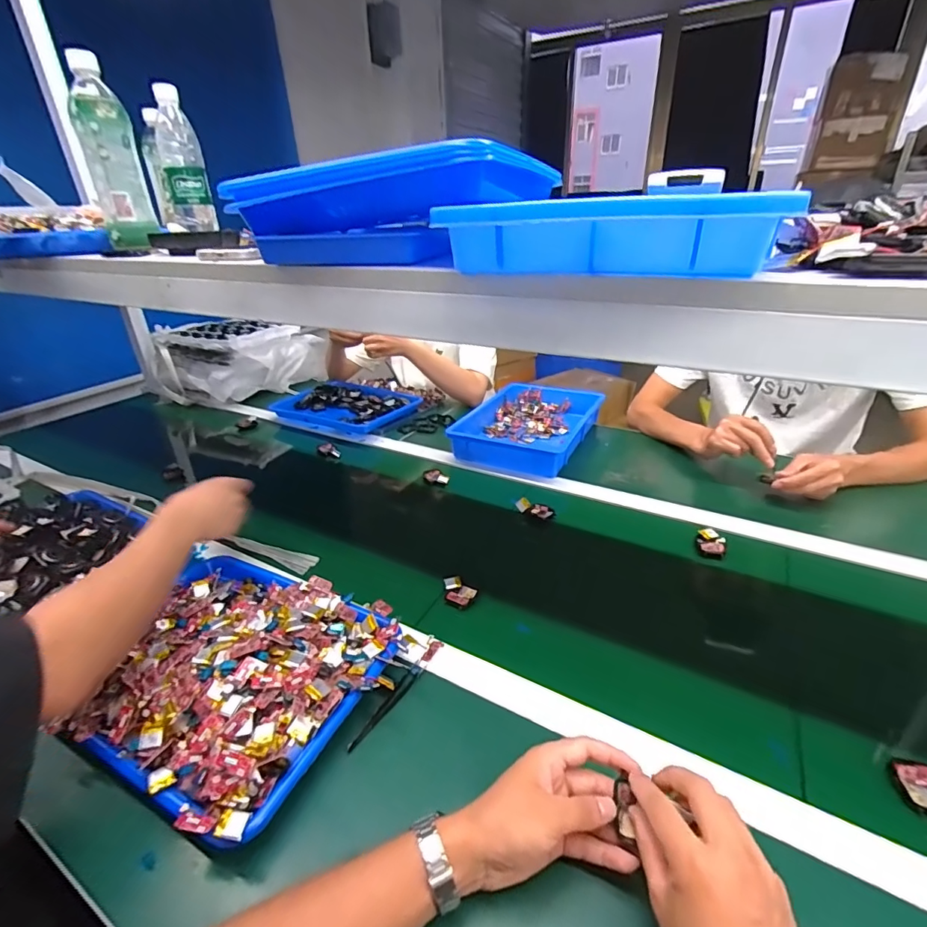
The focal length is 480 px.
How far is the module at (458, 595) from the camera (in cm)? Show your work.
Edges: (444, 593), (478, 593)
True size ≈ 4.6 cm
Apparent size = 478 - 444 = 34 px
Depth = focal length * true size / apparent size = 480 * 4.6 / 34 = 64.9 cm
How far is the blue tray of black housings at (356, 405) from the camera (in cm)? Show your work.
Edges: (281, 399), (410, 416)
True size ≈ 34.0 cm
Apparent size = sqrt((410 - 281)^2 + (416 - 399)^2) = 130 px
Depth = focal length * true size / apparent size = 480 * 34.0 / 130 = 125.5 cm
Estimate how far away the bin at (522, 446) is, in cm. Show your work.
Edges: (449, 426), (580, 443)
True size ≈ 28.6 cm
Apparent size = sqrt((580 - 449)^2 + (443 - 426)^2) = 132 px
Depth = focal length * true size / apparent size = 480 * 28.6 / 132 = 104.0 cm
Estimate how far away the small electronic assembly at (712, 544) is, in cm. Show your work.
Edges: (694, 544), (726, 544)
True size ≈ 4.8 cm
Apparent size = 726 - 694 = 32 px
Depth = focal length * true size / apparent size = 480 * 4.8 / 32 = 72.0 cm
